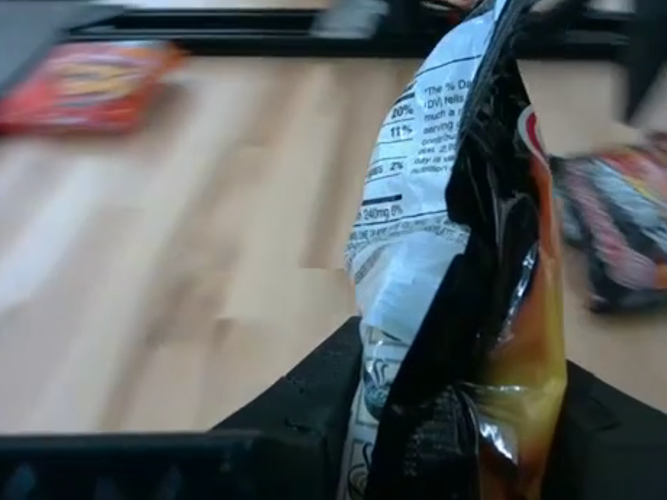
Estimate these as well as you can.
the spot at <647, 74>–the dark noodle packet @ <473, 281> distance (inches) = 5
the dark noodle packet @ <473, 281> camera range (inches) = 3
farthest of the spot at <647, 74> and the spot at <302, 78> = spot at <302, 78>
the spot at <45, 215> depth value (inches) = 15
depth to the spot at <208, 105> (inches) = 18
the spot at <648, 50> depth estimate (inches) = 6
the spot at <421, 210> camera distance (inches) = 3
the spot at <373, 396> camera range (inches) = 3
